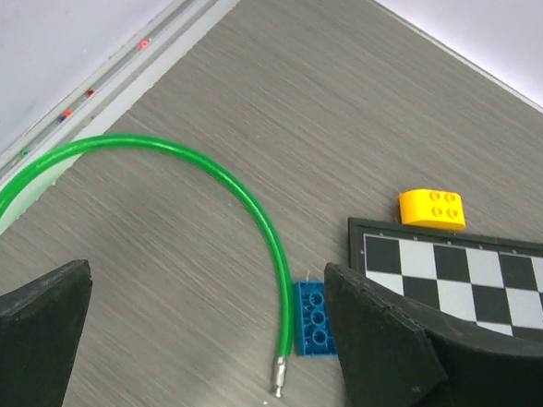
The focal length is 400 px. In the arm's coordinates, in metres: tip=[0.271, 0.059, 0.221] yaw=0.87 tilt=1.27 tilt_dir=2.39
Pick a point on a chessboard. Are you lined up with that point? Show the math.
Chessboard: pixel (522, 288)
Spot straight below the gripper: (168, 337)
Offset right in the image ≈ 0.338 m
Offset up in the image ≈ 0.048 m
Image right, in the arm's axes = (cos(yaw), sin(yaw)) = (cos(0.87), sin(0.87)) = (0.645, 0.764)
Image up, in the arm's axes = (-sin(yaw), cos(yaw)) = (-0.764, 0.645)
Move = offset right · image right + offset up · image up = 0.338 · (0.645, 0.764) + 0.048 · (-0.764, 0.645) = (0.181, 0.289) m
Goal = tip + move = (0.271, 0.059) + (0.181, 0.289) = (0.452, 0.348) m
Length of the move = √(0.181² + 0.289²) = 0.341 m
Lined up (within 0.02 m)? 0.341 ≥ 0.02, so no
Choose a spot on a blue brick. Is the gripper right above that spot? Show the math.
Blue brick: pixel (315, 345)
Spot straight below the gripper: (168, 337)
Offset right in the image ≈ 0.122 m
Offset up in the image ≈ -0.007 m
Image right, in the arm's axes = (cos(yaw), sin(yaw)) = (cos(0.87), sin(0.87)) = (0.645, 0.764)
Image up, in the arm's axes = (-sin(yaw), cos(yaw)) = (-0.764, 0.645)
Move = offset right · image right + offset up · image up = 0.122 · (0.645, 0.764) + (-0.007) · (-0.764, 0.645) = (0.084, 0.089) m
Goal = tip + move = (0.271, 0.059) + (0.084, 0.089) = (0.355, 0.148) m
Length of the move = √(0.084² + 0.089²) = 0.122 m
Lined up (within 0.02 m)? 0.122 ≥ 0.02, so no
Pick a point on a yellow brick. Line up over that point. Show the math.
Yellow brick: pixel (432, 208)
Spot straight below the gripper: (168, 337)
Offset right in the image ≈ 0.244 m
Offset up in the image ≈ 0.118 m
Image right, in the arm's axes = (cos(yaw), sin(yaw)) = (cos(0.87), sin(0.87)) = (0.645, 0.764)
Image up, in the arm's axes = (-sin(yaw), cos(yaw)) = (-0.764, 0.645)
Move = offset right · image right + offset up · image up = 0.244 · (0.645, 0.764) + 0.118 · (-0.764, 0.645) = (0.067, 0.263) m
Goal = tip + move = (0.271, 0.059) + (0.067, 0.263) = (0.338, 0.322) m
Length of the move = √(0.067² + 0.263²) = 0.271 m
Lined up before the move (within 0.02 m)? 0.271 ≥ 0.02, so no
